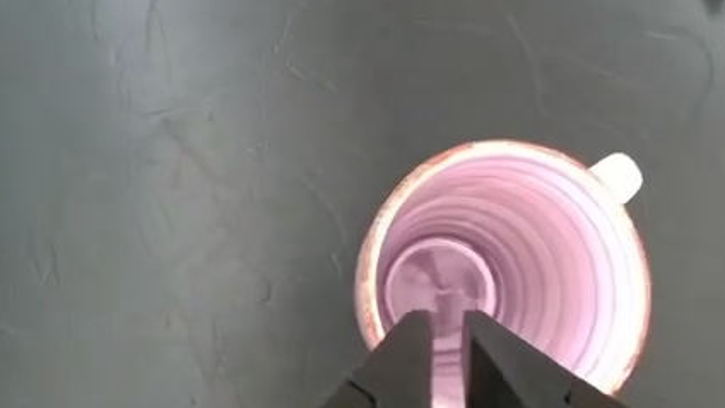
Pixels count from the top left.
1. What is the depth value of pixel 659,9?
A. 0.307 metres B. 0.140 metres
A. 0.307 metres
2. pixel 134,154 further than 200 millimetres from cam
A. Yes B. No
A. Yes
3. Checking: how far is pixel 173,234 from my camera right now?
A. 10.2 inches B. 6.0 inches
A. 10.2 inches
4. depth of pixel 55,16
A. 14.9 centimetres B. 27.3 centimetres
B. 27.3 centimetres
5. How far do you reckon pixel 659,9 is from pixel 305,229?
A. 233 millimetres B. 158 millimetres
A. 233 millimetres
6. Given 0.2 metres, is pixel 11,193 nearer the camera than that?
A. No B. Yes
A. No
